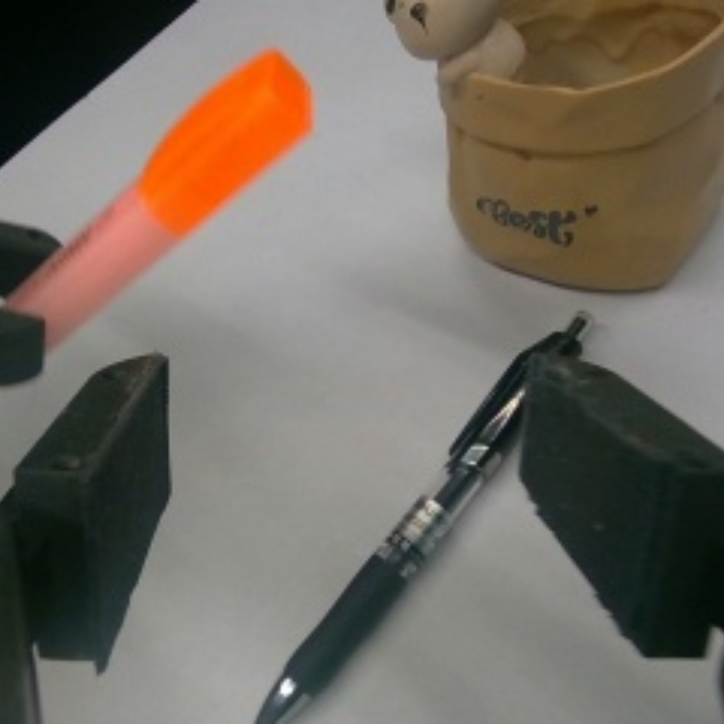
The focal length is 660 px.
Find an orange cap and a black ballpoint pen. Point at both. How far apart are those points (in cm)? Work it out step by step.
Orange cap: at (248, 122), depth ≈ 13.5 cm
Black ballpoint pen: at (478, 450), depth ≈ 18.5 cm
Gap across the image ≈ 9.7 cm
Depth gap = 18.5 − 13.5 = 5.0 cm
Distance = √(gap across the image² + depth gap²) = √(9.7² + 5.0²) = 10.9 cm
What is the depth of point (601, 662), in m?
0.150
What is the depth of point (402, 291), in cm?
24.5
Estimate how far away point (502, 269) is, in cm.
23.1
